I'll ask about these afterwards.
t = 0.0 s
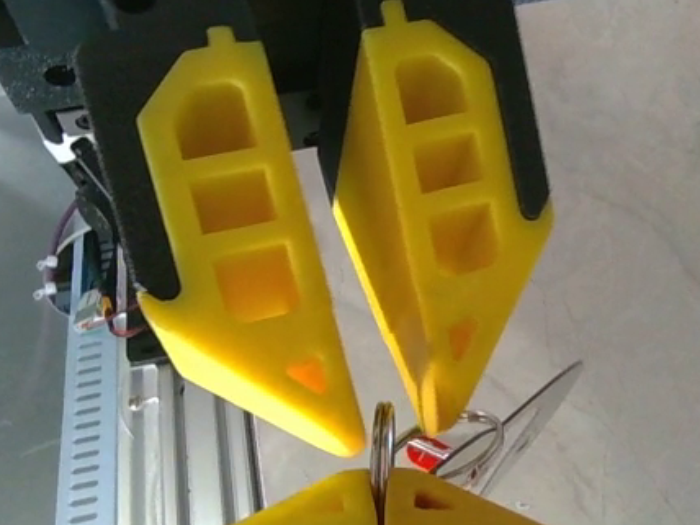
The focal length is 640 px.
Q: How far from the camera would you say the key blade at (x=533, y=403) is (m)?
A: 0.446 m
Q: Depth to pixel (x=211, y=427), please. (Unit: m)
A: 0.456 m
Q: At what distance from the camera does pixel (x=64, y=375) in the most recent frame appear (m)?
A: 0.488 m
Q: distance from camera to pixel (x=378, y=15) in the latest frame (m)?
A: 0.099 m
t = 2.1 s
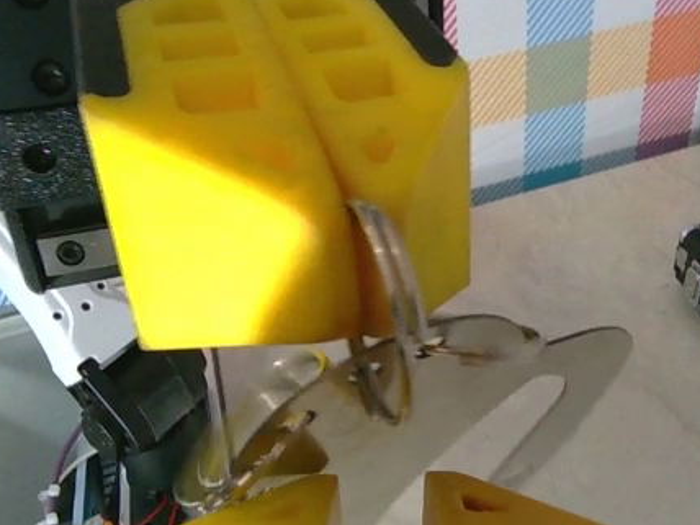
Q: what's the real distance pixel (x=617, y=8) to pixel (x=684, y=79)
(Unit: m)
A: 0.165 m
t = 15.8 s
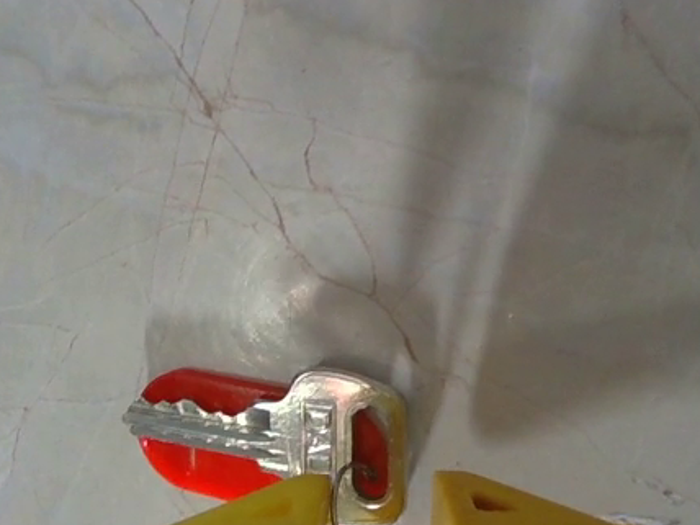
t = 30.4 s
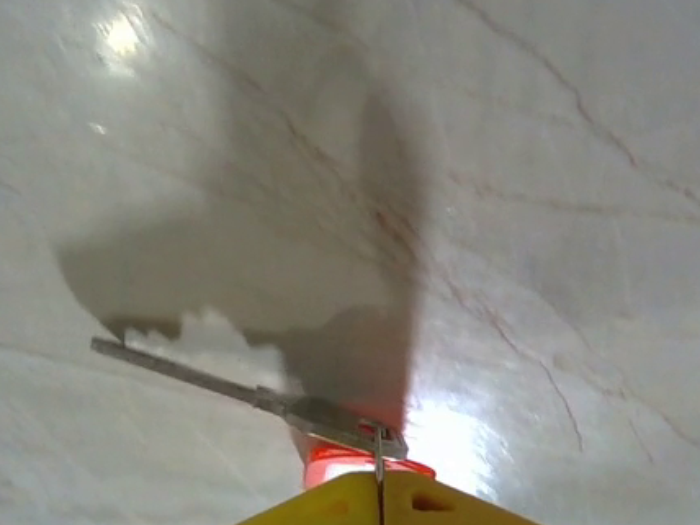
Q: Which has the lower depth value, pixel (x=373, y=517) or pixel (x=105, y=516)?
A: Pixel (x=373, y=517)
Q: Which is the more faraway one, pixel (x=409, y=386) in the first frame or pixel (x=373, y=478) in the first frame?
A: Pixel (x=409, y=386) in the first frame
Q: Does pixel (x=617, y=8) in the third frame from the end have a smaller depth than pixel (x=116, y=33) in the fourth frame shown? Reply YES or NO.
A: NO
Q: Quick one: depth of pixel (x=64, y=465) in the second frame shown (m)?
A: 0.563 m
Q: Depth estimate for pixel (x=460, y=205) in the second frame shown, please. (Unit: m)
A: 0.078 m
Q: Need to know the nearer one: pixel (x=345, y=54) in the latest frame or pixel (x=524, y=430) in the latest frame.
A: Pixel (x=345, y=54) in the latest frame
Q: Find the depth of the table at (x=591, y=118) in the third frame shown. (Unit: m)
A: 0.082 m
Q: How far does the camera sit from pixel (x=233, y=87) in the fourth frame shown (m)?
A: 0.075 m
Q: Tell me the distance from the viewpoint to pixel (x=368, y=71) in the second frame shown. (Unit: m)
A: 0.085 m
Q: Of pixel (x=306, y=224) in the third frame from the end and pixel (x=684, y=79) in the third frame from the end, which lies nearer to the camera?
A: Pixel (x=306, y=224) in the third frame from the end
